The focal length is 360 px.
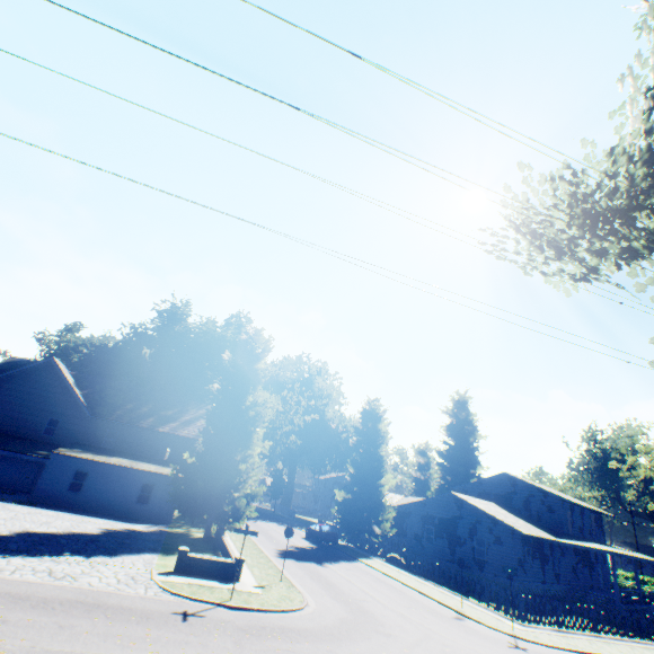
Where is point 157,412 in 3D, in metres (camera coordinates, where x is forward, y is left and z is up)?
(36.83, 17.70, -8.89)

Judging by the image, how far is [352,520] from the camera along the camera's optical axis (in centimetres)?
3884

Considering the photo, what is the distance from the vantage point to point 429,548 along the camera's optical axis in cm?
3414

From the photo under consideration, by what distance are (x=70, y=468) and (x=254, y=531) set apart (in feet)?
70.2

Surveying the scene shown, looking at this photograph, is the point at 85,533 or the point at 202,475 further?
the point at 202,475

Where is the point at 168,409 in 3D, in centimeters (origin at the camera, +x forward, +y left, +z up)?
(3789, 1699, -890)

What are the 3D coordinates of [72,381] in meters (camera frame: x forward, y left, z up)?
(34.36, 24.96, -5.42)

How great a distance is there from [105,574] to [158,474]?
17.0 metres

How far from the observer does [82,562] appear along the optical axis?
1432 cm

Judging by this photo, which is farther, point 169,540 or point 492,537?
point 492,537

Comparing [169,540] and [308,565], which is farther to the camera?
[308,565]

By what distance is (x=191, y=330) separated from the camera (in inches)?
2059

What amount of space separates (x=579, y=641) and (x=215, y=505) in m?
20.8

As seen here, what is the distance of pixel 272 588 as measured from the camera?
16090mm

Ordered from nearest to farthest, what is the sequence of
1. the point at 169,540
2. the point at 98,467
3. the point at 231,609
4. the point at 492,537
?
the point at 231,609, the point at 169,540, the point at 98,467, the point at 492,537

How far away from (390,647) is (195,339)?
149ft

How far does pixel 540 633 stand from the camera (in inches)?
721

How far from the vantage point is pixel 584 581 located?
35609 mm

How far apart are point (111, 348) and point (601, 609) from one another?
53873 mm

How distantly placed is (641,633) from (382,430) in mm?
24289

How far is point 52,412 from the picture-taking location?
105ft

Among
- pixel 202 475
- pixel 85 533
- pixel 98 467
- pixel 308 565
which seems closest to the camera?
pixel 85 533

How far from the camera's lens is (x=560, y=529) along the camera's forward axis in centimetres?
3565
